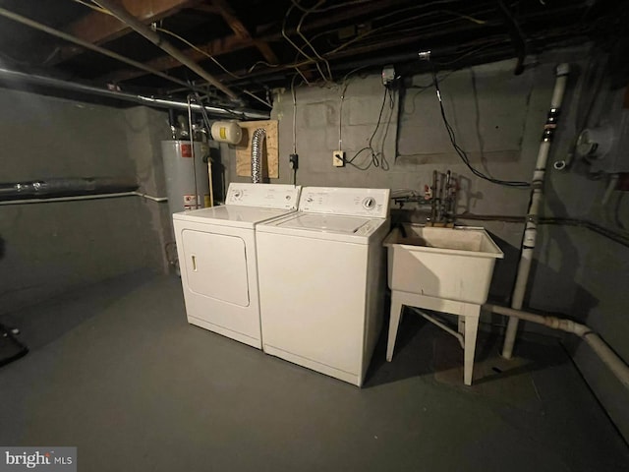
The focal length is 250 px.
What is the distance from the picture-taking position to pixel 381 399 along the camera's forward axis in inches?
58.4

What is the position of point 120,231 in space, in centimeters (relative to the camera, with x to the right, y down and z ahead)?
(-230, -5, 300)

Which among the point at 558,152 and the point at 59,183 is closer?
the point at 558,152

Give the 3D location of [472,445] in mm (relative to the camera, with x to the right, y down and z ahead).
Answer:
(769, 1023, 1232)

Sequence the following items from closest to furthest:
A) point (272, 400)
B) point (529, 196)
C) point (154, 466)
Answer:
1. point (154, 466)
2. point (272, 400)
3. point (529, 196)

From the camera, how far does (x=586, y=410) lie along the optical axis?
1389 mm

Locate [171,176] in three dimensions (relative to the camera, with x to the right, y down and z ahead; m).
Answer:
(-1.53, -0.63, 2.70)

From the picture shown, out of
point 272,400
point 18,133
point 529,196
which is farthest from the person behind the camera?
point 18,133

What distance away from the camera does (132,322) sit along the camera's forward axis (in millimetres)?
2195

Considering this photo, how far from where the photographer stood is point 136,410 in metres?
1.40

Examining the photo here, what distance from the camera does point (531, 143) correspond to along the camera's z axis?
1768mm

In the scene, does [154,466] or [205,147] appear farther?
[205,147]

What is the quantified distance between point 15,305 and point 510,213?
4329mm

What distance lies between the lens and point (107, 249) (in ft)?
9.59

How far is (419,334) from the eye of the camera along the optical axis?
6.75ft

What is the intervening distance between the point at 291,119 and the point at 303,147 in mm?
294

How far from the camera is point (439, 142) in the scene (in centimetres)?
200

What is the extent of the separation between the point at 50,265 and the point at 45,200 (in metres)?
0.64

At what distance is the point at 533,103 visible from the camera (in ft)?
5.67

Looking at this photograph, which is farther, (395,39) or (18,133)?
(18,133)

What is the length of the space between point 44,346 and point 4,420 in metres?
0.69

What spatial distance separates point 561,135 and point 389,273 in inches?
58.6

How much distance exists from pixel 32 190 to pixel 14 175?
19cm
